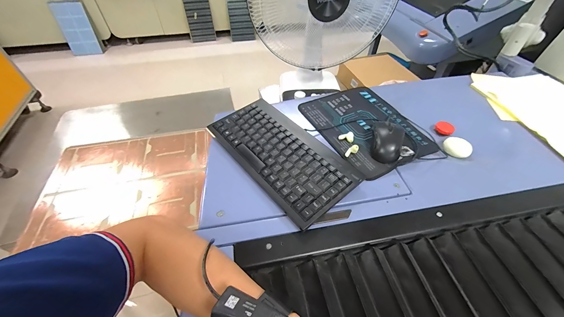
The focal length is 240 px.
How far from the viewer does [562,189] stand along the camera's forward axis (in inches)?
16.55

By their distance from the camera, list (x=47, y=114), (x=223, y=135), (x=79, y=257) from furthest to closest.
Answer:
1. (x=47, y=114)
2. (x=223, y=135)
3. (x=79, y=257)

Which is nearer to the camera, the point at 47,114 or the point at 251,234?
the point at 251,234

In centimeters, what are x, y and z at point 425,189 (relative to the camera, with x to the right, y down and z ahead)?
(25.3, 5.5, 41.9)

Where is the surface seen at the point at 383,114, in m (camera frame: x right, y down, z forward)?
(0.238, -0.103, 0.555)

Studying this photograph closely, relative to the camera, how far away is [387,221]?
0.38m

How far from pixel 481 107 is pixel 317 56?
2.057 ft

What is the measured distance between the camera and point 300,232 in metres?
0.36

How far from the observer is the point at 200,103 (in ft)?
3.54

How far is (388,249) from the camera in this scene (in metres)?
0.36

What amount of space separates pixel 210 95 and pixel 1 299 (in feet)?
3.35

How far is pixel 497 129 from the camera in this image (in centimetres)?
53.1

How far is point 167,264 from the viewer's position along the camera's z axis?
0.889 ft

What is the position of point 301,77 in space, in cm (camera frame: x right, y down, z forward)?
(8.4, -35.6, 104.1)

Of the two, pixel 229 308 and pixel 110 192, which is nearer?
pixel 229 308

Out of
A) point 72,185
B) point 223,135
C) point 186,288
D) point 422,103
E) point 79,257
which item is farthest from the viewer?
point 72,185

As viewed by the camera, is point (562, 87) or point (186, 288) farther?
point (562, 87)

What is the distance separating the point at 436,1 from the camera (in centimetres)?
173.2

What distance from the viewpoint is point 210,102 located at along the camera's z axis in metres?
1.10

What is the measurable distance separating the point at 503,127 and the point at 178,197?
0.82m

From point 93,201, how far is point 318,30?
38.26 inches

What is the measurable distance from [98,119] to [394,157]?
112.6cm

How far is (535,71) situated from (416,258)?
716 millimetres
